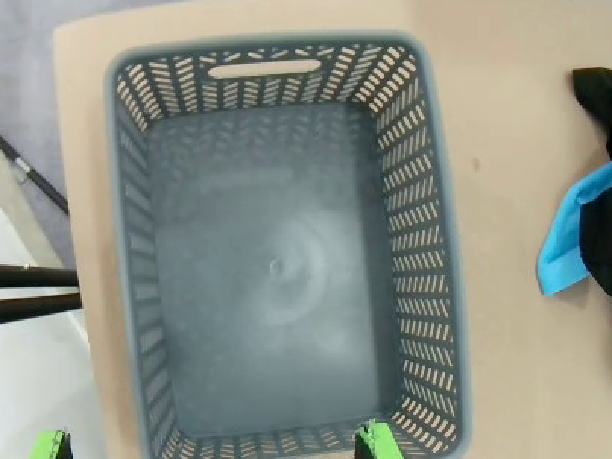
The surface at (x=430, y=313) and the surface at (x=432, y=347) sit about 2.6 cm from each other.
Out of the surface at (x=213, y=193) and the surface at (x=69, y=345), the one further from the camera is the surface at (x=69, y=345).
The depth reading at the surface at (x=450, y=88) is 51.5 cm.
